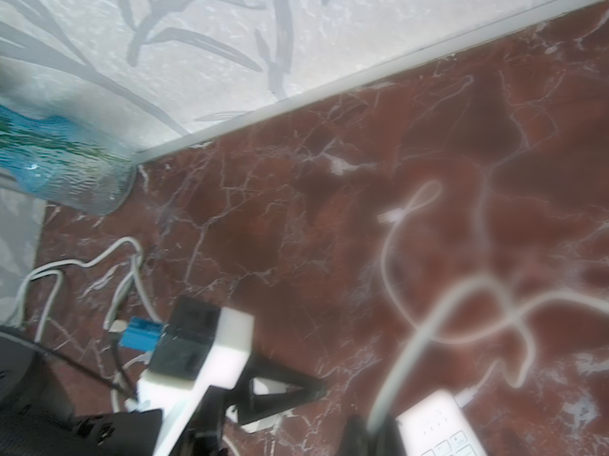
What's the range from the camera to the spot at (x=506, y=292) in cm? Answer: 29.4
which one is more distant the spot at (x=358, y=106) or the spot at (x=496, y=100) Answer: spot at (x=358, y=106)
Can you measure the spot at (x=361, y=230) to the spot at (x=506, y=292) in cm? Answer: 17.2
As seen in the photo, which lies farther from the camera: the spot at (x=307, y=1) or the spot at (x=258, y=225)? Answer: spot at (x=258, y=225)
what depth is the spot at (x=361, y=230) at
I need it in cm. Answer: 40.7
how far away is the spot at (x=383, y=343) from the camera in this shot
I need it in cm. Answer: 36.1
